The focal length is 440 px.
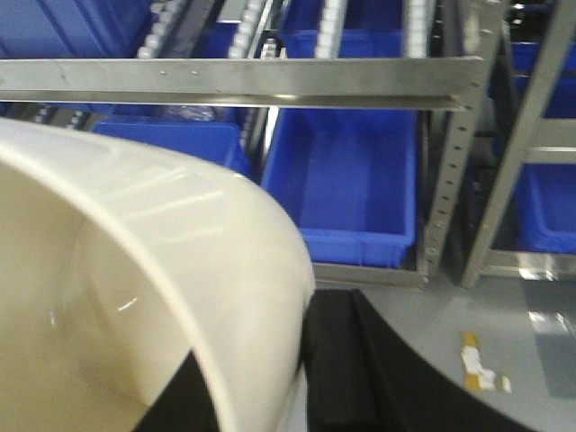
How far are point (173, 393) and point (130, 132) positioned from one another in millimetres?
1166

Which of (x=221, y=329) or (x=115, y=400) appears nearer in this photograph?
(x=221, y=329)

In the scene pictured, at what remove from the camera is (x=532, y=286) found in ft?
3.760

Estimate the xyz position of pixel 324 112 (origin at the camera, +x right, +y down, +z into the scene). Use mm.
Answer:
(98, -236, 1194)

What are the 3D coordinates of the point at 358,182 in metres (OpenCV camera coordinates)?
(0.183, -0.046, 1.150)

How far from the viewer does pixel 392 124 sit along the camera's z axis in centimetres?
118.6

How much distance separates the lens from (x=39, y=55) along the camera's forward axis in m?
0.727

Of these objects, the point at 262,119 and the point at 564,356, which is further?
the point at 262,119

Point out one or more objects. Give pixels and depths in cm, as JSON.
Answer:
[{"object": "bin", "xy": [180, 233], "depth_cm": 8.7}]

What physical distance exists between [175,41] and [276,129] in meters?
0.421

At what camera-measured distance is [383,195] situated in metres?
1.113

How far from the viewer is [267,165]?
1067mm

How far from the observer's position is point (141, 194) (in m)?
0.089

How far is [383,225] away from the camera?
3.504ft

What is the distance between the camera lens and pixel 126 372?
16.0cm

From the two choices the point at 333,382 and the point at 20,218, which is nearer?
the point at 333,382

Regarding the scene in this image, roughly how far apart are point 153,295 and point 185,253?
8.9 centimetres
